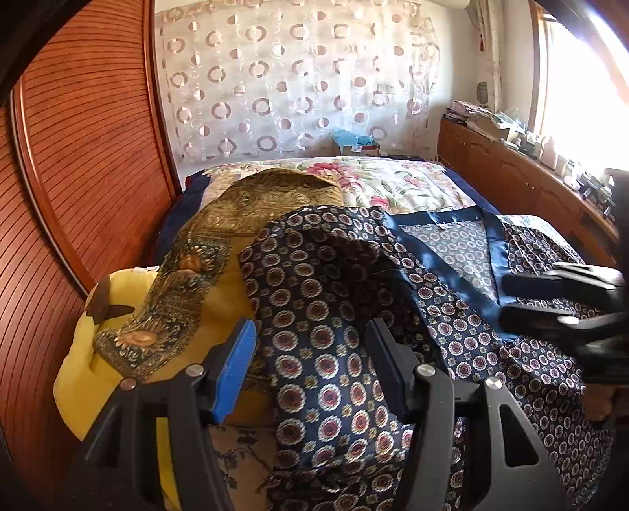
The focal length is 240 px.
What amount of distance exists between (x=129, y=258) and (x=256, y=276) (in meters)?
0.712

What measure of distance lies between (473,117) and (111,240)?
2316 mm

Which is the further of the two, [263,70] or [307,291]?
[263,70]

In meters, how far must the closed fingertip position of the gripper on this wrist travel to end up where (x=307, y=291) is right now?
0.047

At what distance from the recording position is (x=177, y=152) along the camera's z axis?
1671mm

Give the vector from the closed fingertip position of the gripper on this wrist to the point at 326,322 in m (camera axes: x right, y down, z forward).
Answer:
(0.010, 0.006, 0.026)

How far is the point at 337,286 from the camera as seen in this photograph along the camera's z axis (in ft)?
0.609

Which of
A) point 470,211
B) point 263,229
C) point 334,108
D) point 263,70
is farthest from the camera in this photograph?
point 334,108

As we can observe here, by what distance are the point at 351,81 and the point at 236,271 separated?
6.353 feet

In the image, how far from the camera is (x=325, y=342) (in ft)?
0.485

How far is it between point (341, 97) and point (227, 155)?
1039 millimetres

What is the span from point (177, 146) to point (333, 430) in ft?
7.145

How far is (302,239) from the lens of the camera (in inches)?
8.65

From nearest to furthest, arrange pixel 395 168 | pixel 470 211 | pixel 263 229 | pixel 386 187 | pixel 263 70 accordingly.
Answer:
1. pixel 263 229
2. pixel 470 211
3. pixel 386 187
4. pixel 395 168
5. pixel 263 70

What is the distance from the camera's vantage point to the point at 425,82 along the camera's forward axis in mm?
1453

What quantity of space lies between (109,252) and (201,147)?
151.2 centimetres

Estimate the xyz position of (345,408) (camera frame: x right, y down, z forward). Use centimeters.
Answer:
(2.0, 8.8, 12.5)

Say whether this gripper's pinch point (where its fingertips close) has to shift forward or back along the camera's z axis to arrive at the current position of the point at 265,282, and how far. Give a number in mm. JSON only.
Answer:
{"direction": "forward", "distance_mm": 59}

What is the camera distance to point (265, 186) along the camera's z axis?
0.296 meters

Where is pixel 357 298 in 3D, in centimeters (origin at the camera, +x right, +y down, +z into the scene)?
(3.6, 3.0, 18.9)

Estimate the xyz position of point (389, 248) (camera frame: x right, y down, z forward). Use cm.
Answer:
(9.2, -1.5, 27.7)

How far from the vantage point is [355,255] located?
0.209 meters

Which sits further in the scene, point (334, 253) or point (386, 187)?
point (386, 187)

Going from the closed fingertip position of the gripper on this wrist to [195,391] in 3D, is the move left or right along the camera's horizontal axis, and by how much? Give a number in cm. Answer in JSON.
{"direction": "left", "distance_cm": 3.7}

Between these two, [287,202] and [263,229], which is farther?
[287,202]

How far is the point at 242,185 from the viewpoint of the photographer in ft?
0.955

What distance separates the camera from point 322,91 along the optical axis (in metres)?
1.536
